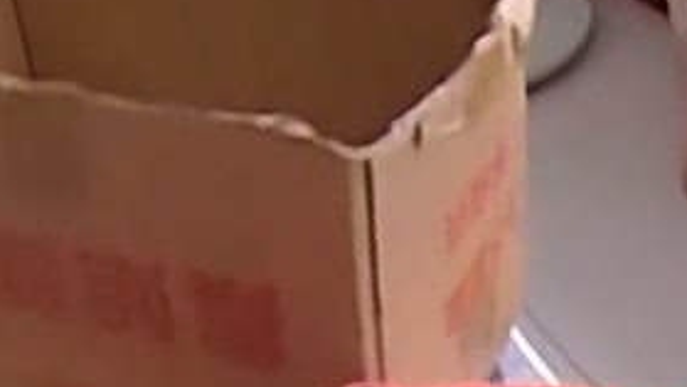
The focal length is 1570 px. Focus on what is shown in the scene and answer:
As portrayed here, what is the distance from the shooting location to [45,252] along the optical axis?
2.303 feet

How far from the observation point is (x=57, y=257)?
0.705 meters

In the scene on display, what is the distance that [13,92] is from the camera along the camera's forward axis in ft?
2.068

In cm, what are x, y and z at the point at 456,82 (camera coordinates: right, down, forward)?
(4.6, -4.5, 63.8)

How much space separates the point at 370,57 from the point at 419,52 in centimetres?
3.3

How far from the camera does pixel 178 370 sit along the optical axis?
702 mm

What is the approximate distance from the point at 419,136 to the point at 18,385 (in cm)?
24.9

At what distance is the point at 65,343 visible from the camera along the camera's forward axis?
2.397ft

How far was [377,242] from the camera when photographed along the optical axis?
2.043ft

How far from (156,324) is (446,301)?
5.03 inches

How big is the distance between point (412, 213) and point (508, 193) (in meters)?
0.102

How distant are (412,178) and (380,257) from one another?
3.4 centimetres

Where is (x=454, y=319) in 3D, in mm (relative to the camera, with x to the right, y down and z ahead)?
(50, 56, 705)

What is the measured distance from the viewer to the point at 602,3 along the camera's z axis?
217.9cm

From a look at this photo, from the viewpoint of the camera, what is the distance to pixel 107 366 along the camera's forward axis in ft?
2.371

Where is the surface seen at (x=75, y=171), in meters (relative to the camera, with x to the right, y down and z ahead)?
(-0.115, -0.009, 0.676)

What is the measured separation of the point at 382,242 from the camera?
0.625 meters
